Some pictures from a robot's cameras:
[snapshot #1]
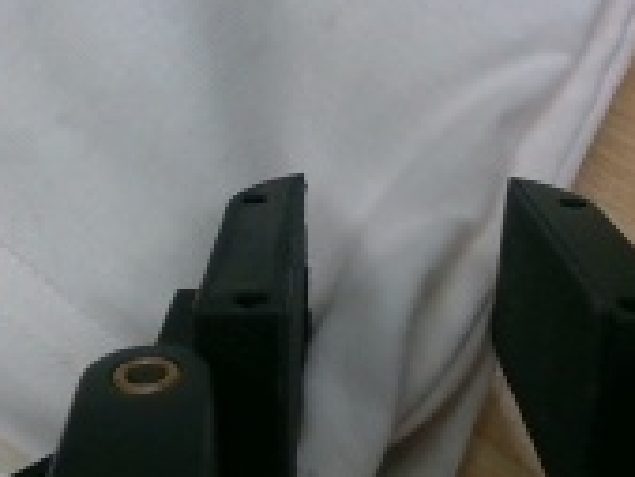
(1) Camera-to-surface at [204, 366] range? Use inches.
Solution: 2.8
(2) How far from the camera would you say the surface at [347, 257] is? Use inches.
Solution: 3.9
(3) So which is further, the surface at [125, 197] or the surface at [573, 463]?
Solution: surface at [125, 197]
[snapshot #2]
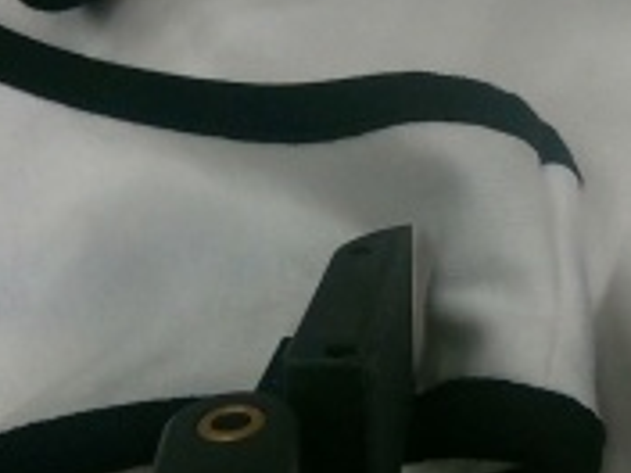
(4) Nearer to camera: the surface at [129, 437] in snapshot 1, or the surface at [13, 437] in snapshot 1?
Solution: surface at [129, 437] in snapshot 1
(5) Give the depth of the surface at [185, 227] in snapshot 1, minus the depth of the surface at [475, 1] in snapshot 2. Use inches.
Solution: -1.3
